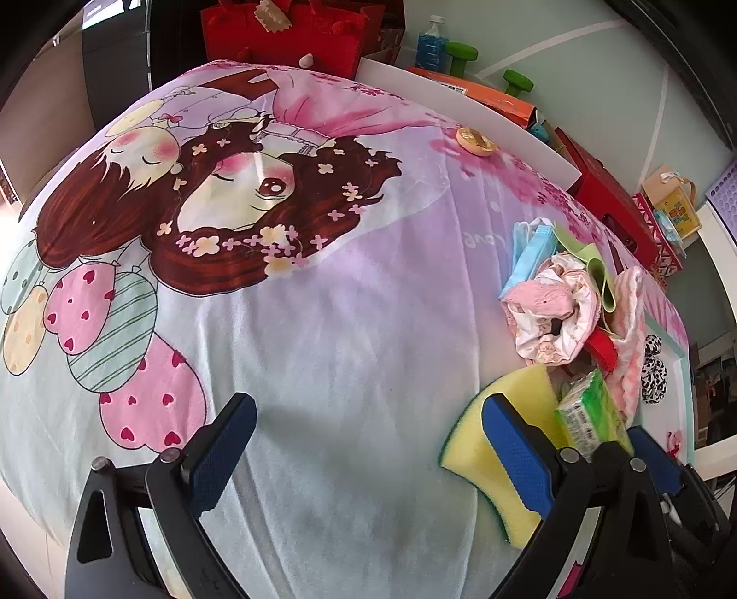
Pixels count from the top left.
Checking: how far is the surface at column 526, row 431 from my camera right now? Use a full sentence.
The surface at column 526, row 431 lies at roughly 8 centimetres from the camera.
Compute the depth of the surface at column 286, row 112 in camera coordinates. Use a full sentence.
From the lens, the surface at column 286, row 112 is about 22 centimetres away.
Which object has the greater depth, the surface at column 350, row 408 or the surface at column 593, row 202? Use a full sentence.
Out of the surface at column 350, row 408 and the surface at column 593, row 202, the one further from the camera is the surface at column 593, row 202.
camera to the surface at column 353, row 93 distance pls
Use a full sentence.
Relative to the camera, the surface at column 353, row 93 sits at a depth of 28 centimetres.
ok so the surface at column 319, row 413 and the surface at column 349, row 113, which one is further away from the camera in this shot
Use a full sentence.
When the surface at column 319, row 413 and the surface at column 349, row 113 are compared by camera distance, the farther is the surface at column 349, row 113.
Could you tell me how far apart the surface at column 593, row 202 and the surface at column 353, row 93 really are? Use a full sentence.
The direct distance between the surface at column 593, row 202 and the surface at column 353, row 93 works out to 49 centimetres.
